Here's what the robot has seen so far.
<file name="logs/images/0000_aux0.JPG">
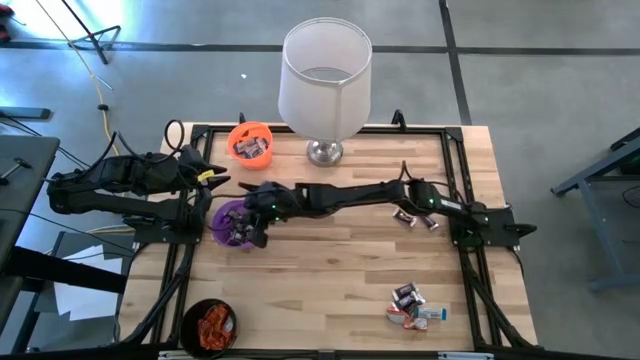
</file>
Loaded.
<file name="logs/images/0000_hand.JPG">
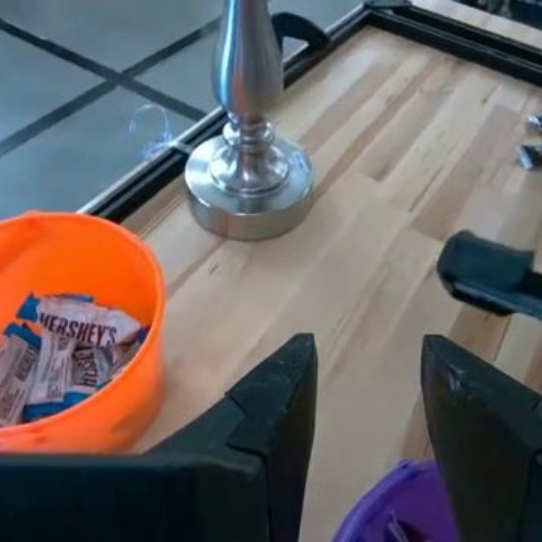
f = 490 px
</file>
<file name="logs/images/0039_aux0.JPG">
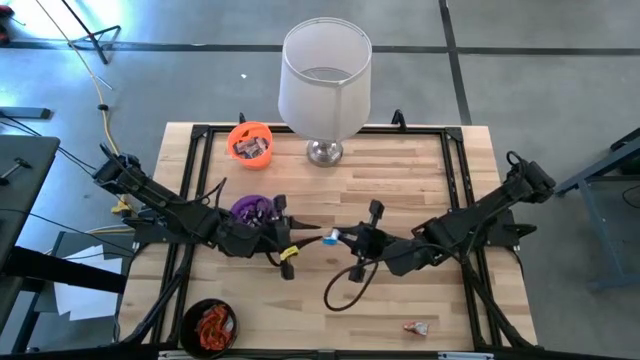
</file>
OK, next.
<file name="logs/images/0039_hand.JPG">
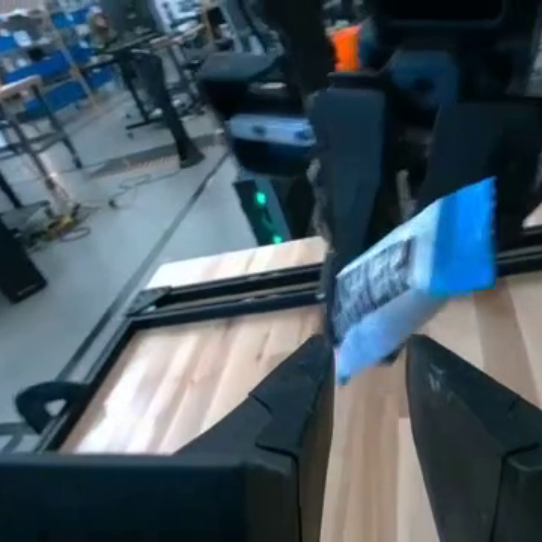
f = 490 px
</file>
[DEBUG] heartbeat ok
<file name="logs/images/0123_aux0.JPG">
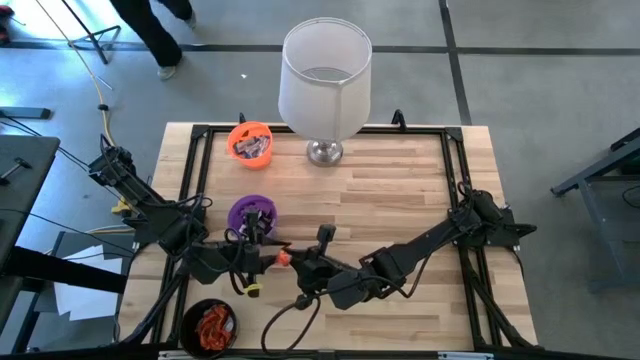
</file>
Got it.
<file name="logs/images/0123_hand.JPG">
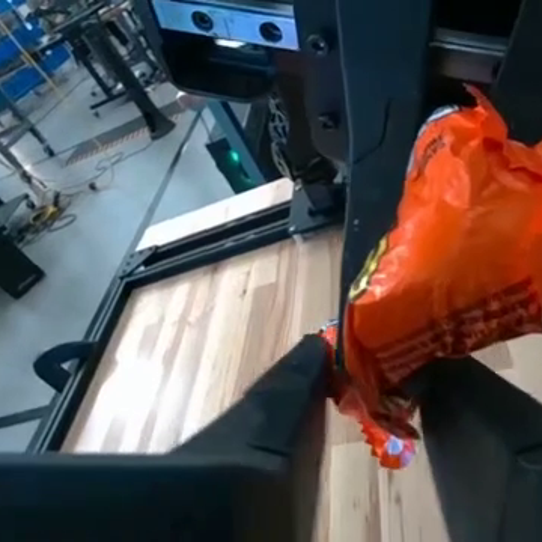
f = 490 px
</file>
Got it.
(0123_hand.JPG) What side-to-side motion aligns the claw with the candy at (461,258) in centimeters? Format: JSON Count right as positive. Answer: {"right_cm": 0.8}
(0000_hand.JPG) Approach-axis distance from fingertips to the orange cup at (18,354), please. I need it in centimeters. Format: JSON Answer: {"answer_cm": 19.1}
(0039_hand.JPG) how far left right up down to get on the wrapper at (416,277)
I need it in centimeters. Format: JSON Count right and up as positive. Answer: {"right_cm": 0.9, "up_cm": 1.8}
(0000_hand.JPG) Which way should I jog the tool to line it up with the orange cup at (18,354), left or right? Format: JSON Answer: {"answer": "left"}
